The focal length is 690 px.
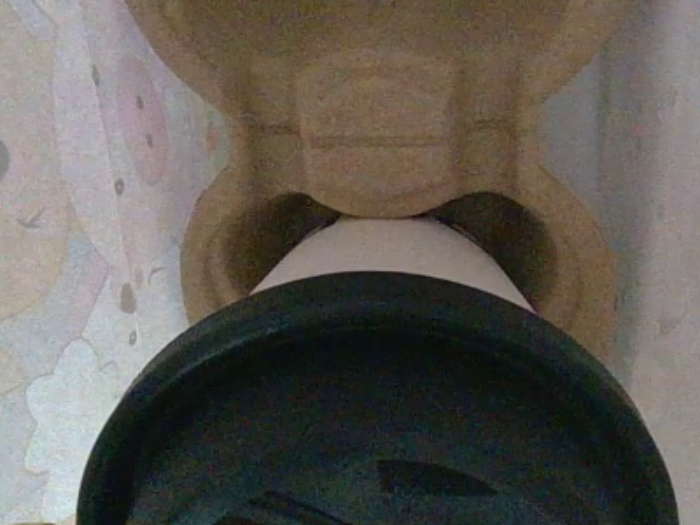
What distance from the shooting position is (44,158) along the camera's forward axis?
0.619ft

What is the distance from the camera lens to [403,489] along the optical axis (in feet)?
0.25

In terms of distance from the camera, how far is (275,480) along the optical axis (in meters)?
0.08

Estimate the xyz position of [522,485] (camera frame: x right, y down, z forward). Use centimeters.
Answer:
(2.0, 2.5, 7.6)

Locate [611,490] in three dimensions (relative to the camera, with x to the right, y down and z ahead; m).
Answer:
(0.034, 0.030, 0.087)

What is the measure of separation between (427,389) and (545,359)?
16 millimetres

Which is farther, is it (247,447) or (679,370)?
(679,370)

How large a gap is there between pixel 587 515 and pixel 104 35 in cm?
15.6

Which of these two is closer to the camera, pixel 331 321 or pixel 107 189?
pixel 331 321

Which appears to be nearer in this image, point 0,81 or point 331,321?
point 331,321

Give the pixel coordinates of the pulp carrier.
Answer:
[377,98]

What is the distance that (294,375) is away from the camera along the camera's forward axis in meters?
0.09

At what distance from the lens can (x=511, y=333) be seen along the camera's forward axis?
8.6cm

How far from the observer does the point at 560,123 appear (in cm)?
18.1

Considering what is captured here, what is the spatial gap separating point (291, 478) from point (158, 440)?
0.082 feet

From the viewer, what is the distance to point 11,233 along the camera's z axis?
200 millimetres

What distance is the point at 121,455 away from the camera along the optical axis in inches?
3.74

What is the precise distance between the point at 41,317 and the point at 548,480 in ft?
0.58
